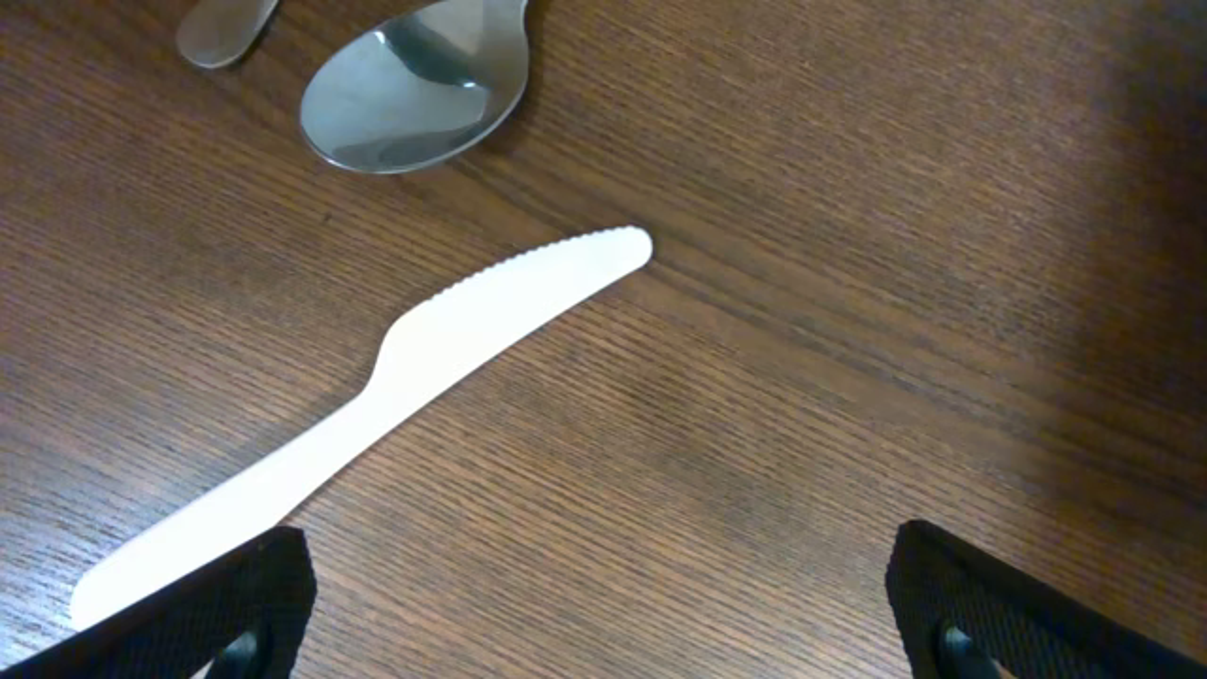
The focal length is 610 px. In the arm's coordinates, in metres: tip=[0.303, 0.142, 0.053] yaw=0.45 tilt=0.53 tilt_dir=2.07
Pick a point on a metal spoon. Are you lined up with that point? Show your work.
Metal spoon: pixel (412, 93)
Spot straight below the gripper: (609, 488)
Gap right in the picture: about -0.050 m
Gap up in the picture: about 0.097 m
Picture right, in the arm's axes = (cos(yaw), sin(yaw)) = (cos(0.45), sin(0.45)) = (0.900, 0.435)
Picture up, in the arm's axes = (-sin(yaw), cos(yaw)) = (-0.435, 0.900)
Move = gap right * picture right + gap up * picture up = -0.050 * (0.900, 0.435) + 0.097 * (-0.435, 0.900) = (-0.087, 0.066) m
New position = tip + move = (0.303, 0.142) + (-0.087, 0.066) = (0.216, 0.208) m
Length of the move = sqrt((-0.087)^2 + 0.066^2) = 0.109 m
Lined up (within 0.02 m)? 0.109 >= 0.02, so no
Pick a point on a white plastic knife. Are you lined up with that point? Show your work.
White plastic knife: pixel (479, 317)
Spot straight below the gripper: (609, 488)
Gap right in the picture: about -0.035 m
Gap up in the picture: about 0.043 m
Picture right, in the arm's axes = (cos(yaw), sin(yaw)) = (cos(0.45), sin(0.45)) = (0.900, 0.435)
Picture up, in the arm's axes = (-sin(yaw), cos(yaw)) = (-0.435, 0.900)
Move = gap right * picture right + gap up * picture up = -0.035 * (0.900, 0.435) + 0.043 * (-0.435, 0.900) = (-0.050, 0.023) m
New position = tip + move = (0.303, 0.142) + (-0.050, 0.023) = (0.253, 0.165) m
Length of the move = sqrt((-0.050)^2 + 0.023^2) = 0.055 m
Lined up (within 0.02 m)? 0.055 >= 0.02, so no
